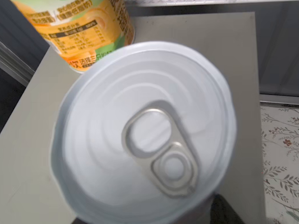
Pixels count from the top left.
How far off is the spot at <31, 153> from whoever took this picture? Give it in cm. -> The spot at <31, 153> appears at a camera distance of 16.2 centimeters.
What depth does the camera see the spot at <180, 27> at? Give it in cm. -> The distance from the camera to the spot at <180, 27> is 17.9 centimeters.
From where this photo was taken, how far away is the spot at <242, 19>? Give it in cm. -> The depth of the spot at <242, 19> is 16.5 centimeters.
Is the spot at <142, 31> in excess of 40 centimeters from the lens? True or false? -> False
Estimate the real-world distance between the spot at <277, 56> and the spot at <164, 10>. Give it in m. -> The distance of the spot at <277, 56> from the spot at <164, 10> is about 0.317 meters.
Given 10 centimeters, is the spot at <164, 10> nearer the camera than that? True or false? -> False
